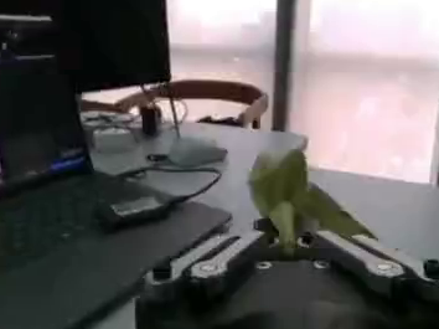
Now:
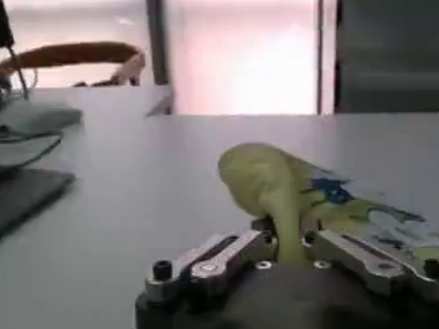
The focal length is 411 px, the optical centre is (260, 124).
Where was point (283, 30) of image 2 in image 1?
[408, 89]
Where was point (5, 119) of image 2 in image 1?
[165, 149]
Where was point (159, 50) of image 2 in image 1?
[281, 95]
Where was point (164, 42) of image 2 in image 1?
[286, 88]
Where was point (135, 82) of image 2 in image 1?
[257, 124]
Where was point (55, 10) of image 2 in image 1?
[194, 49]
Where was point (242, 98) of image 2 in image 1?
[356, 152]
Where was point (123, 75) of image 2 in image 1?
[248, 115]
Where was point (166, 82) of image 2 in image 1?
[283, 127]
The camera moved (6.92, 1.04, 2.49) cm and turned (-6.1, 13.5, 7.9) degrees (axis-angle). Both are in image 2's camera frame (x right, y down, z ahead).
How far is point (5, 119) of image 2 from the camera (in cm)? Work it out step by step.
In image 1: (165, 149)
Lens distortion: small
With the camera's turn undone = (165, 149) rotated by (6.1, -13.5, -7.9) degrees = (57, 126)
Disparity in x = 57 - 5 = 52 px
Pixels from centre = 57 - 260 = -203 px
Depth = (focal length * move right - pixels from centre * move ahead) / disparity = (411 * 6.92 - (-203) * 2.49) / 52 = (2844.12 - (-505.47)) / 52 = 3349.59 / 52 = 64.4 cm
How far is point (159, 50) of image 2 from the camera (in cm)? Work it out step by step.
In image 1: (281, 95)
Lens distortion: small
With the camera's turn undone = (281, 95) rotated by (6.1, -13.5, -7.9) degrees = (176, 54)
Disparity in x = 176 - 159 = 17 px
Pixels from centre = 176 - 260 = -84 px
Depth = (focal length * move right - pixels from centre * move ahead) / disparity = (411 * 6.92 - (-84) * 2.49) / 17 = (2844.12 - (-209.16)) / 17 = 3053.28 / 17 = 179.6 cm
